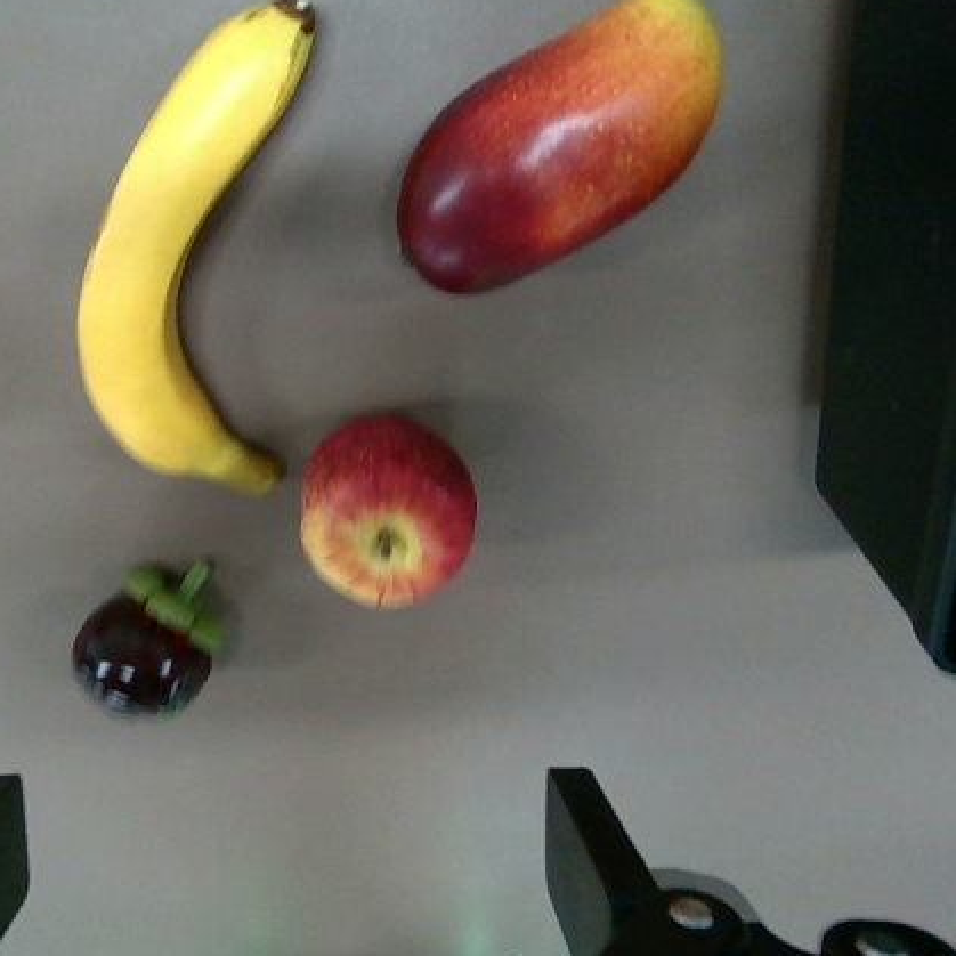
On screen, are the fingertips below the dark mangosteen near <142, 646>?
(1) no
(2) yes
2
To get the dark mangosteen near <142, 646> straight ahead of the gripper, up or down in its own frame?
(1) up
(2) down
2
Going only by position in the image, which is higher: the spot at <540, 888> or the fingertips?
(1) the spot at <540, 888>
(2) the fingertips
2
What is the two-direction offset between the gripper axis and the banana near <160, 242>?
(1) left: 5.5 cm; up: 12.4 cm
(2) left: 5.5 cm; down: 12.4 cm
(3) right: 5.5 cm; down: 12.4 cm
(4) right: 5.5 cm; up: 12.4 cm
1
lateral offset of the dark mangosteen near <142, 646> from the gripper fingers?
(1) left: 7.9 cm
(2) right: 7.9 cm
1
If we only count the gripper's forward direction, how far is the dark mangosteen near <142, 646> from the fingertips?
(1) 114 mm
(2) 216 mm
2
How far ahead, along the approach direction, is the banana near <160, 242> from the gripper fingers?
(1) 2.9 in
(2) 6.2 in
2
